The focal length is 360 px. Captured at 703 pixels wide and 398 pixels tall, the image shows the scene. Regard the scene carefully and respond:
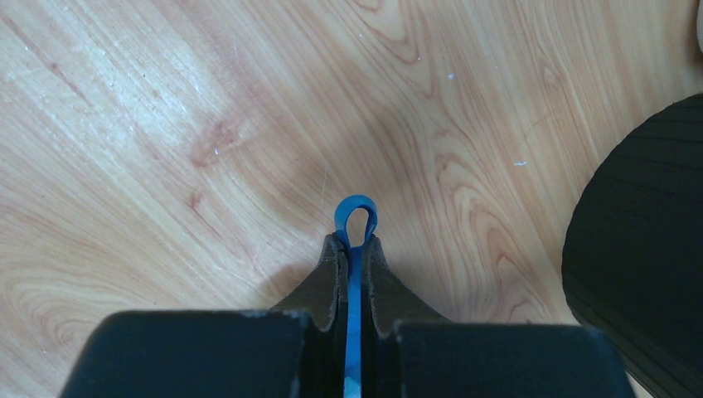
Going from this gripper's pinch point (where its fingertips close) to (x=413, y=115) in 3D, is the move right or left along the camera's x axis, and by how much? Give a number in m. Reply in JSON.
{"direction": "right", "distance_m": 0.029}

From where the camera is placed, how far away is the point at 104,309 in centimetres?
18.0

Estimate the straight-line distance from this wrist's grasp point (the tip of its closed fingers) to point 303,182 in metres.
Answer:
0.049

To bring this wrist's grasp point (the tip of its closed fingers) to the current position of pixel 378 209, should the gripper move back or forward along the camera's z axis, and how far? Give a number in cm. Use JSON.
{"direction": "forward", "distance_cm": 4.3}

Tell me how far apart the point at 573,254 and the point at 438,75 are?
0.140 m

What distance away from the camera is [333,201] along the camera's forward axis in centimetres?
18.6

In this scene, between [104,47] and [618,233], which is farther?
[618,233]

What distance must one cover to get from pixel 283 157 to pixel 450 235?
0.103 metres

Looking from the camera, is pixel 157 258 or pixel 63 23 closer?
pixel 63 23

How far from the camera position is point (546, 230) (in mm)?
217

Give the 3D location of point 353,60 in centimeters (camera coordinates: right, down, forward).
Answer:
(-0.2, -6.6, 16.7)

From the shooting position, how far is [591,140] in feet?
0.669

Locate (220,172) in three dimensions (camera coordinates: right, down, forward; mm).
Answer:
(-66, -14, 171)

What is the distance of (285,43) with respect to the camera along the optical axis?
15.9 cm

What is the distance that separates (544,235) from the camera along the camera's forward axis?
218 mm

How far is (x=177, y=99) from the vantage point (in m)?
0.158

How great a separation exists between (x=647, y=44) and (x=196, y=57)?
231 millimetres

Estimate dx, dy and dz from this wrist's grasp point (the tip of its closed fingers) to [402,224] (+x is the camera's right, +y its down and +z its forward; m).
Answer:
(0.026, -0.005, 0.048)

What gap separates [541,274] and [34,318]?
28.2cm

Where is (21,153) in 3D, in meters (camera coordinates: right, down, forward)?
(-0.145, -0.021, 0.153)

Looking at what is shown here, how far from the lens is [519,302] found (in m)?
0.231

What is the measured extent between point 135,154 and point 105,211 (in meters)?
0.031

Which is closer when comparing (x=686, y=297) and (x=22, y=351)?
(x=686, y=297)

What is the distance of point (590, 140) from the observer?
0.669ft

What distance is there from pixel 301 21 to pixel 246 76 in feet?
0.113
